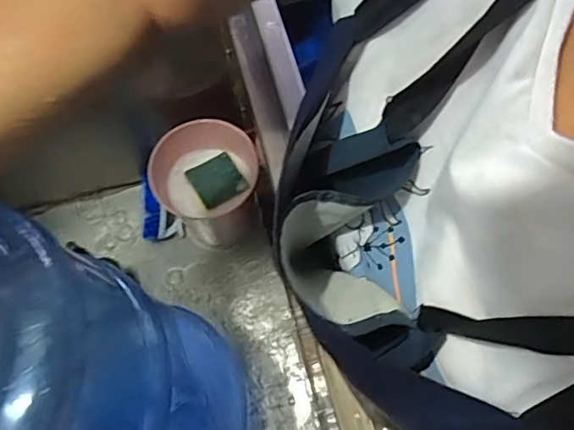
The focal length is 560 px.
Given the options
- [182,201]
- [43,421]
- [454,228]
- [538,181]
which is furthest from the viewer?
[182,201]

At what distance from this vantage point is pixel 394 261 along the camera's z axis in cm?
28.5

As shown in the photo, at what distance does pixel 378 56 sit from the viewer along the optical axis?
271 millimetres

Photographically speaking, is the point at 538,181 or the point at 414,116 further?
the point at 414,116

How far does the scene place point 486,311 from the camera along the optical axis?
0.22m

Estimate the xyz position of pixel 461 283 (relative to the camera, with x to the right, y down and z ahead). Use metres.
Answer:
(0.074, 0.029, 0.237)

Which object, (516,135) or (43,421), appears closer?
(516,135)

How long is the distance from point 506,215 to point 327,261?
162 mm

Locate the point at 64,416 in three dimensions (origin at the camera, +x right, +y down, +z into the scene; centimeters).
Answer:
(-13.1, 11.9, 33.2)

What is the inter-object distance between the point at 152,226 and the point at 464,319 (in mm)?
741

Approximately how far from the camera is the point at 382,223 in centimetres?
29.8

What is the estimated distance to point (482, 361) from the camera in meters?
0.23

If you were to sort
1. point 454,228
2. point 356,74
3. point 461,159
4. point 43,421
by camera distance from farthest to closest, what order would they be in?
1. point 43,421
2. point 356,74
3. point 454,228
4. point 461,159

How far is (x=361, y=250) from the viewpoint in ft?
1.02

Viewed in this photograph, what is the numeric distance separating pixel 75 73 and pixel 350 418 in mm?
336

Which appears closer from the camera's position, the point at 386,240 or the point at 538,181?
the point at 538,181

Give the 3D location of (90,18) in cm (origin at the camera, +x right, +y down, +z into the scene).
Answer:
(-11.1, -11.1, 31.7)

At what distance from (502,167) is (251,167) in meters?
0.65

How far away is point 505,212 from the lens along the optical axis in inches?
7.79

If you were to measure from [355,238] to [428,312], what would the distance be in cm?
8.0

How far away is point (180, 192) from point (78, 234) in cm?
22.4

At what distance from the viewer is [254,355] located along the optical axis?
34.14 inches

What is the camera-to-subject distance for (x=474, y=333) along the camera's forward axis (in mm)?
227
